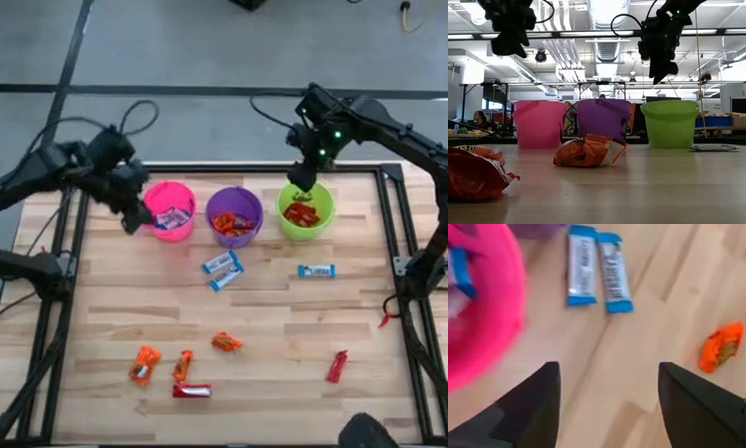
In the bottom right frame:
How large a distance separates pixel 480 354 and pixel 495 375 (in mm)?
96

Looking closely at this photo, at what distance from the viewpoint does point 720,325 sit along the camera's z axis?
449 mm

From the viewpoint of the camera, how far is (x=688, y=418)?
0.279ft

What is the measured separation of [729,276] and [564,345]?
0.27 meters

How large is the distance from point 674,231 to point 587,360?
21.4 cm

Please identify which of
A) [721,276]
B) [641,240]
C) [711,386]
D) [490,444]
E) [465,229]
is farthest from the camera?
[721,276]

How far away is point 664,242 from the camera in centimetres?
41.9

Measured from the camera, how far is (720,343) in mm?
414

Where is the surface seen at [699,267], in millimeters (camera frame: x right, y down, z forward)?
(141, -95, 442)

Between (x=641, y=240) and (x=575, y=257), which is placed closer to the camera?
(x=575, y=257)

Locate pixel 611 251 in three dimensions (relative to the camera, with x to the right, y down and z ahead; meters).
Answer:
(0.017, -0.099, 0.373)

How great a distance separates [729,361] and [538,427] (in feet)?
1.39

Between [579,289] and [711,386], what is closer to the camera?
[711,386]

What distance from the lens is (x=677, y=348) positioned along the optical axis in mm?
412

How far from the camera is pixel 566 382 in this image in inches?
13.50

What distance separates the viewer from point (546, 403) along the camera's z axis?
0.08 meters

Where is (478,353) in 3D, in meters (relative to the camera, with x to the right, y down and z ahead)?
(-0.085, 0.012, 0.226)

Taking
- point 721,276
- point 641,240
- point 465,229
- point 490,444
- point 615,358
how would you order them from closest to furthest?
point 490,444
point 465,229
point 615,358
point 641,240
point 721,276

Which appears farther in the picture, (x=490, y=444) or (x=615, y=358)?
(x=615, y=358)

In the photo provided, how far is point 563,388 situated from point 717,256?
0.29 m

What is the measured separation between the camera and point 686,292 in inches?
16.78

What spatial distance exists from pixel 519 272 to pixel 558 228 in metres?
0.14

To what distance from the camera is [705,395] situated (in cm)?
8.1
